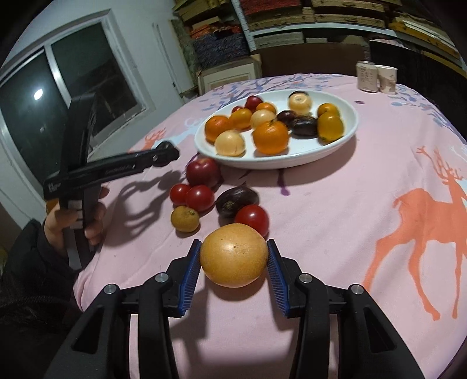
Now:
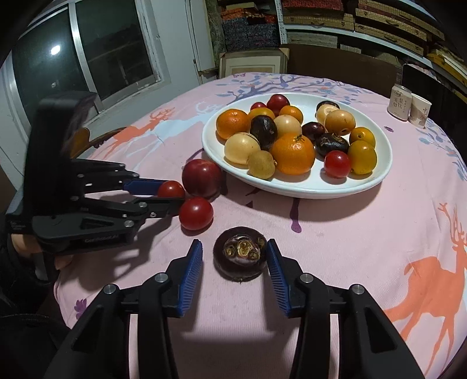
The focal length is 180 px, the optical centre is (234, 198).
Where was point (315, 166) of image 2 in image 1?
[291, 142]
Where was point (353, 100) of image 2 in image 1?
[323, 86]
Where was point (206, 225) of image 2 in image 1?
[210, 207]
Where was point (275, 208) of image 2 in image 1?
[265, 182]
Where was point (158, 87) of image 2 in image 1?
[144, 115]
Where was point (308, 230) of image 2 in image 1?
[295, 192]
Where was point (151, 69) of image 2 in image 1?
[134, 99]
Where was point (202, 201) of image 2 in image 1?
[203, 186]
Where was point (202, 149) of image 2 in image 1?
[197, 153]
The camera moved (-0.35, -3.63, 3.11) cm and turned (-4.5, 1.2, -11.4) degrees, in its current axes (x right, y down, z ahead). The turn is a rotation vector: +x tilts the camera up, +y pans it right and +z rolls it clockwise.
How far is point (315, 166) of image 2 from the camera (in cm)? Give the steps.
Match in image 1: (291, 142)
Lens distortion: too large to triangulate
Estimated depth ~ 19.0 cm
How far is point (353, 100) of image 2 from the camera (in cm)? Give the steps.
Match in image 1: (323, 86)
Lens distortion: too large to triangulate
Estimated depth ~ 35.0 cm
